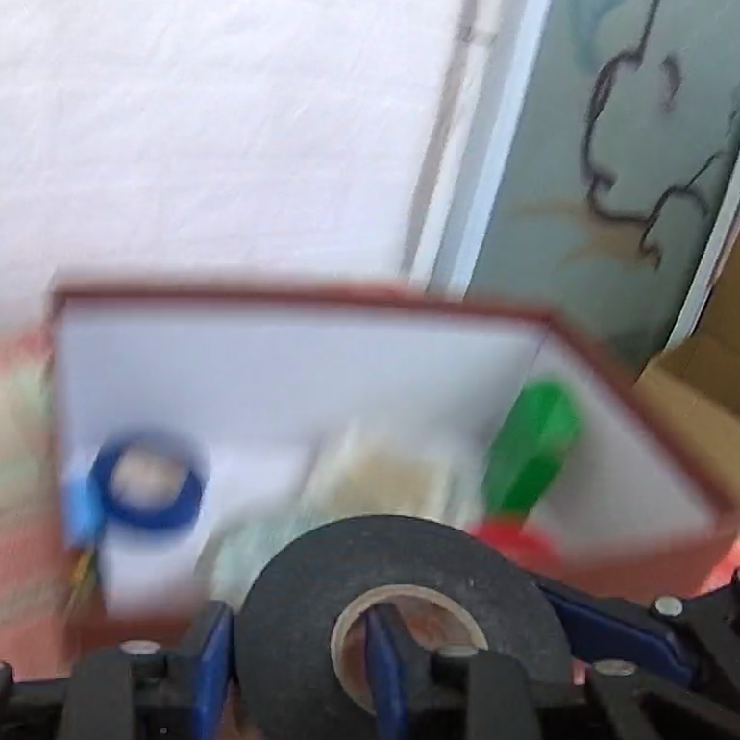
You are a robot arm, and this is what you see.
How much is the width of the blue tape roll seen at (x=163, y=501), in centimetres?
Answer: 5.5 centimetres
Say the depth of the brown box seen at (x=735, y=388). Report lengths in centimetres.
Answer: 134.3 centimetres
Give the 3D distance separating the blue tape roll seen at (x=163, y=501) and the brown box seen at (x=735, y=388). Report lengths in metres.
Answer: 1.440 metres
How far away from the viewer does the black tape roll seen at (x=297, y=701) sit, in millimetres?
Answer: 137 millimetres
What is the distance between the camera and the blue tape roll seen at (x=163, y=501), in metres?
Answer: 0.334 metres
